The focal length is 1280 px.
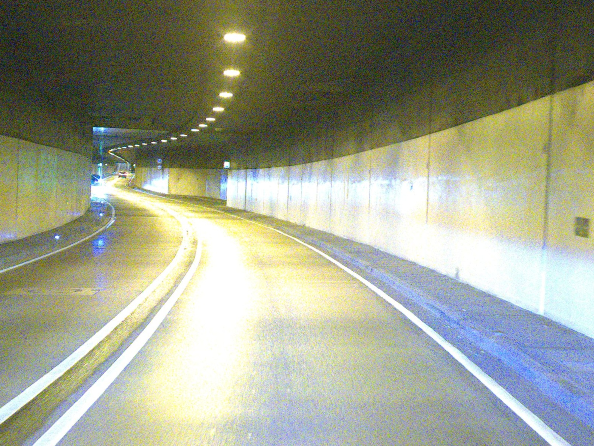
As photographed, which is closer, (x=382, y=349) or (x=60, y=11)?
(x=382, y=349)

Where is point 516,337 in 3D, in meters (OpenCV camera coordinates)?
(2.26, 1.17, 13.21)

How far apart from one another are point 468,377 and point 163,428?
3.41 meters

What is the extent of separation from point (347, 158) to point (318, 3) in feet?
71.0

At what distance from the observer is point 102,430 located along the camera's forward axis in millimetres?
8432

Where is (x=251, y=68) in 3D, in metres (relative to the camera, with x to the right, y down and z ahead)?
(-1.19, -4.03, 33.75)

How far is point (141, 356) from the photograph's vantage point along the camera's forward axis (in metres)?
12.2

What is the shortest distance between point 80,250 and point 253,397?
23.5m

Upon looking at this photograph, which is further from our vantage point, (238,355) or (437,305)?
(437,305)

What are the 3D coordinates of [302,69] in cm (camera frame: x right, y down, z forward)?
(14, -417, 3513)

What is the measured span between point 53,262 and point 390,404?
18.8 metres

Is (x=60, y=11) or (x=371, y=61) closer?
(x=60, y=11)

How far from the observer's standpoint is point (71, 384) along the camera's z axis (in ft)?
34.4

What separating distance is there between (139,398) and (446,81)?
16029 millimetres

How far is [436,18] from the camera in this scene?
2431 centimetres

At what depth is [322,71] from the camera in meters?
35.7

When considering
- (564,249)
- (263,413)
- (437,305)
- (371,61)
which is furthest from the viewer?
(371,61)

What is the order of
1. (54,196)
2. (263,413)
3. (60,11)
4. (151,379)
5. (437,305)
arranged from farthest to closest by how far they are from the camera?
1. (54,196)
2. (60,11)
3. (437,305)
4. (151,379)
5. (263,413)

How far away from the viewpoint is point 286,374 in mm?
11300

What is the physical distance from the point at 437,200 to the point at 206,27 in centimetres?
589

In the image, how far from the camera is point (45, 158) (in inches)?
1499

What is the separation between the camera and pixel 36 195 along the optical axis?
36.2 m

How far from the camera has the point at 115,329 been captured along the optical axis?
576 inches
